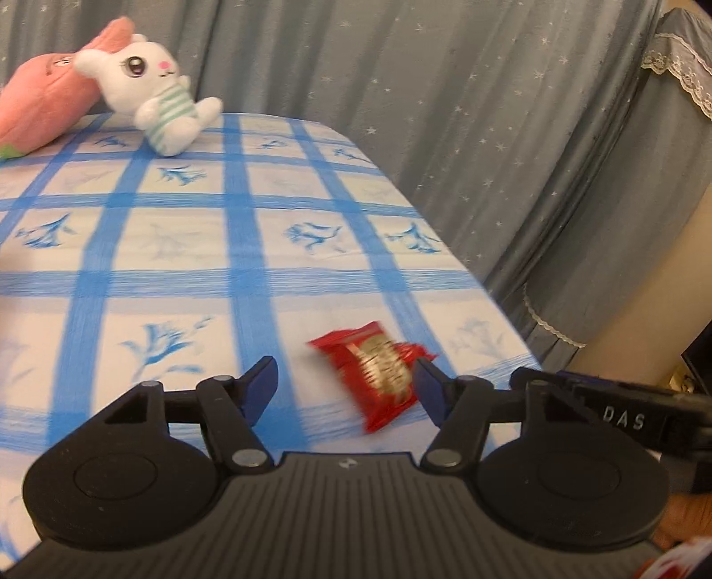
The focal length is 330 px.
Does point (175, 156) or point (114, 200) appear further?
point (175, 156)

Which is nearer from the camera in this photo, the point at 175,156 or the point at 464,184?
the point at 175,156

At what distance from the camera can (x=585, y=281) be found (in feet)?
2.944

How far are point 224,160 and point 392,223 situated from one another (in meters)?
0.214

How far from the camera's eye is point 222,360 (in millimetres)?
180

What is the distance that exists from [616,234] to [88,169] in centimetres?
124.0

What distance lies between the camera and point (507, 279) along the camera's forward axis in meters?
1.232

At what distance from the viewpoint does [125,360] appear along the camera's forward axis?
0.155 meters

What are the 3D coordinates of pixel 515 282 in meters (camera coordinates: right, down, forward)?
(0.688, 0.002, 1.236)

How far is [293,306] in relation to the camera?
22.9 centimetres

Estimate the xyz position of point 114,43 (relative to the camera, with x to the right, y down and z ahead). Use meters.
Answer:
(-0.268, -0.275, 0.234)

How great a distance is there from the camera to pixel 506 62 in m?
0.667

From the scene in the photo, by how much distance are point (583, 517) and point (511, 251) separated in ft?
4.177

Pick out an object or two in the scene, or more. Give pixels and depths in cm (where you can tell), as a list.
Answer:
- blue checked tablecloth (178,267): 21.9 cm
- white bunny toy (151,94): 27.5 cm
- red snack packet (378,374): 17.4 cm
- pink plush (42,103)

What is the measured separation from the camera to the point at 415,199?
3.211ft

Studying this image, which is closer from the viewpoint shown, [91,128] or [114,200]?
[114,200]

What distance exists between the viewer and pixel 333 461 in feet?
0.196

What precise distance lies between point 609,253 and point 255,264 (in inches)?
42.16
